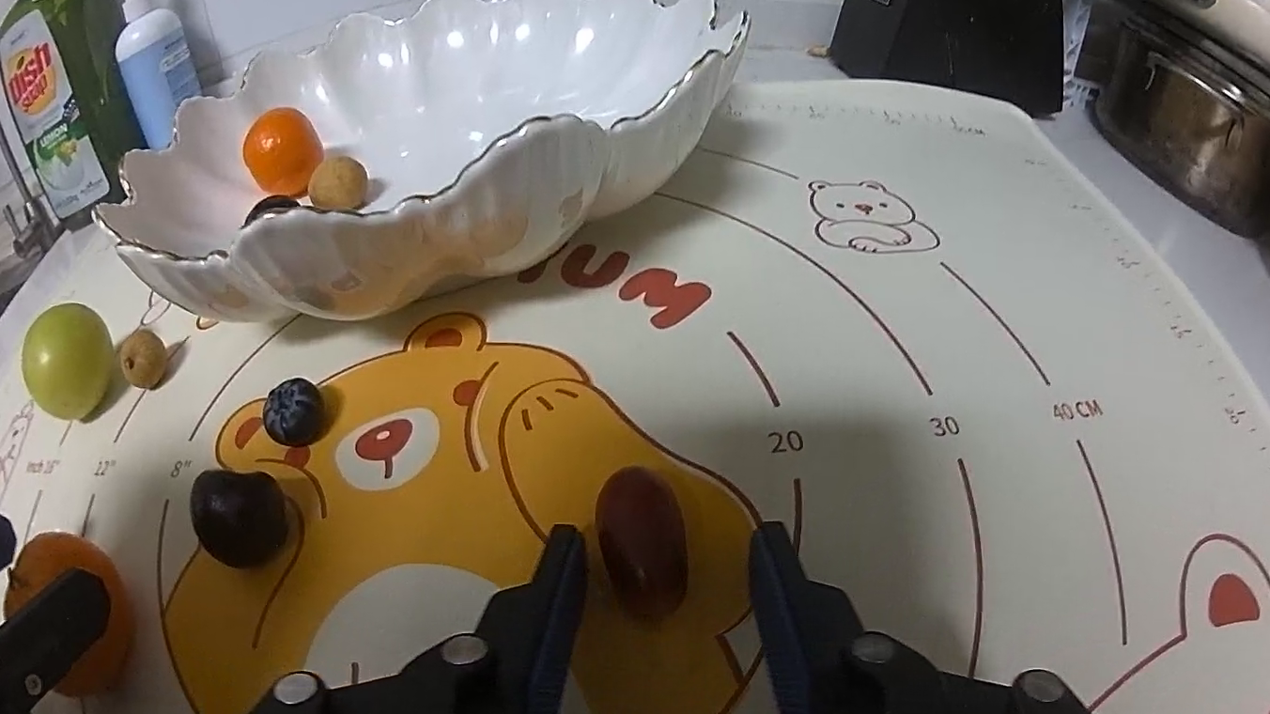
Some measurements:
- Which way does the dark red oval date at pixel [639, 522] slide in the picture if it's pulled toward the knife block at pixel [963, 6], right or left?
- right
- In a depth visualization where nearer surfaces are drawn brighter, which would appear darker, the dark red oval date at pixel [639, 522] or the knife block at pixel [963, 6]?
- the knife block
- Drawing a vertical line through the dark red oval date at pixel [639, 522], how many of the knife block at pixel [963, 6] and the dark red oval date at pixel [639, 522] lie strictly to its left in the picture: none or one?
- none
- If a grayscale depth render shows close things white and distant things black, which would be whiter, the dark red oval date at pixel [639, 522] or the knife block at pixel [963, 6]?
- the dark red oval date
